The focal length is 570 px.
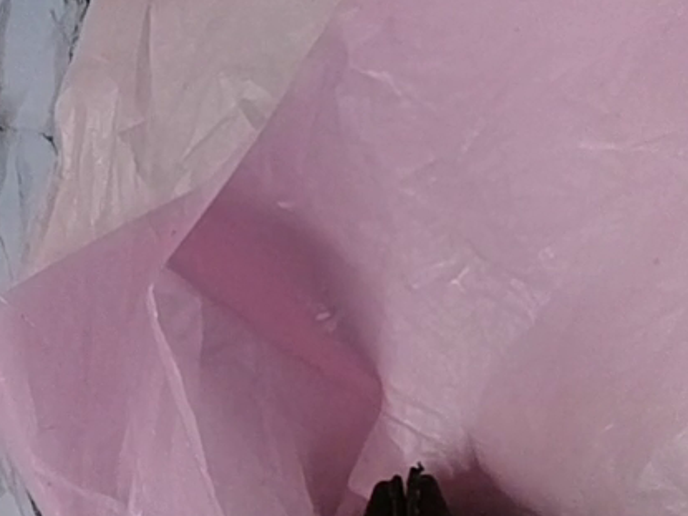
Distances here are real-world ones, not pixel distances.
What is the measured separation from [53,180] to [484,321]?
156 millimetres

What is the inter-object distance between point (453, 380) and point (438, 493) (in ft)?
0.067

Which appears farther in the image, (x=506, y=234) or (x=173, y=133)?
(x=173, y=133)

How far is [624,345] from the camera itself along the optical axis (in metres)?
0.082

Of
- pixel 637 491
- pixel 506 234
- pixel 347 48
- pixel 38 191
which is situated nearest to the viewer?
pixel 637 491

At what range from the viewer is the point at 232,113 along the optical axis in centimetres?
13.7

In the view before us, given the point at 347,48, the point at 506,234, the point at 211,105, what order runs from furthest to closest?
the point at 211,105 → the point at 347,48 → the point at 506,234

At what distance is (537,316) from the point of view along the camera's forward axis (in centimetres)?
9.2

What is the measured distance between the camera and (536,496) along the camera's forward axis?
0.282 ft

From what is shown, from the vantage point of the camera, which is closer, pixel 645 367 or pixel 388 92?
pixel 645 367

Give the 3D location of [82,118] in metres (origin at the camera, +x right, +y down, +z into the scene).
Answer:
(-0.091, -0.046, 0.179)

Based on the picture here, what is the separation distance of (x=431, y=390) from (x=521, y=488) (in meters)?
0.024

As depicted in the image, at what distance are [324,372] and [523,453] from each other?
0.126 ft

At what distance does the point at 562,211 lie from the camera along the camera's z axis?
92 millimetres

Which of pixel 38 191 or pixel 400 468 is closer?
pixel 400 468

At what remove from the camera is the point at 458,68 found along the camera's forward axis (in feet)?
0.350

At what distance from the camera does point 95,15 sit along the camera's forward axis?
191 mm

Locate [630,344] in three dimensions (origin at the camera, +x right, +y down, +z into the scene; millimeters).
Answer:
(44, 14, 81)

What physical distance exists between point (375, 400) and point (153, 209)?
0.263 feet

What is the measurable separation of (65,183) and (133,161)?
38 millimetres

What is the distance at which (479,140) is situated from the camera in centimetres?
10.2

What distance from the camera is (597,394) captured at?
0.083m

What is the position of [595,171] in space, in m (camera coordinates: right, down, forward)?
(0.042, -0.014, 0.089)
